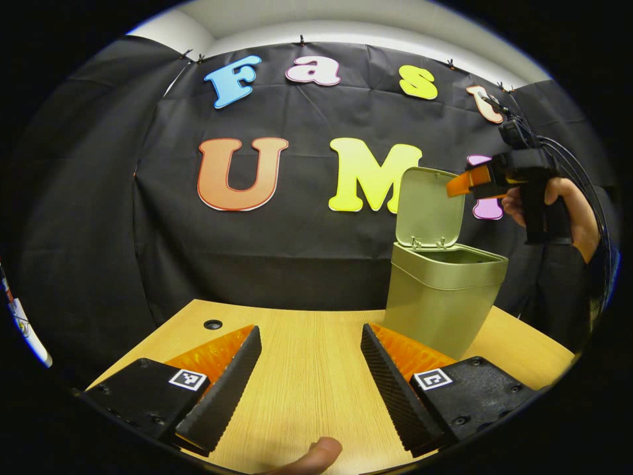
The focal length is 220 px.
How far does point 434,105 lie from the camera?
0.616m

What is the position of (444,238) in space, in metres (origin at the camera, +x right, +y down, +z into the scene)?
(0.298, 0.001, 0.429)

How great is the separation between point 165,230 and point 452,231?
0.824 metres

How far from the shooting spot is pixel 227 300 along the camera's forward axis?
0.600 metres

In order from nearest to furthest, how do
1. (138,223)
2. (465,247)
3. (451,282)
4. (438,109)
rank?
(451,282), (465,247), (138,223), (438,109)

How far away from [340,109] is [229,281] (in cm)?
77.4

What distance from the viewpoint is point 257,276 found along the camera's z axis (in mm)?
607

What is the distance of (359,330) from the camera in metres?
0.479

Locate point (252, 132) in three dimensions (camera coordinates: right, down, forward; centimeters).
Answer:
(-21.5, -40.4, 60.7)

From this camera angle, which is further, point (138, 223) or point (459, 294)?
point (138, 223)

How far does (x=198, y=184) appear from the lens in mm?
579

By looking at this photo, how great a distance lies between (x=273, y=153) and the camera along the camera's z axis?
2.020 ft

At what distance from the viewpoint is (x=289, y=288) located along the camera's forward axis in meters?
0.620

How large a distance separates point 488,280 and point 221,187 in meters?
0.706

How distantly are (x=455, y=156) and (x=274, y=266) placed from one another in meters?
0.819

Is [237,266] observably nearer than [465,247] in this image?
No

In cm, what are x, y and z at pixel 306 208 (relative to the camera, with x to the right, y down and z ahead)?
(-2.9, -10.0, 62.9)

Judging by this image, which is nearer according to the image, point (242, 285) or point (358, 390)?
point (358, 390)

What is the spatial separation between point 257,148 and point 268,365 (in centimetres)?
67.7

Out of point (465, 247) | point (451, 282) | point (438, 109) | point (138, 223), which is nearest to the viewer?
point (451, 282)

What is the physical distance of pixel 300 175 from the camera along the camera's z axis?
628 millimetres

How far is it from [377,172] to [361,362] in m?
0.625

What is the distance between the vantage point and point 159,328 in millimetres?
371
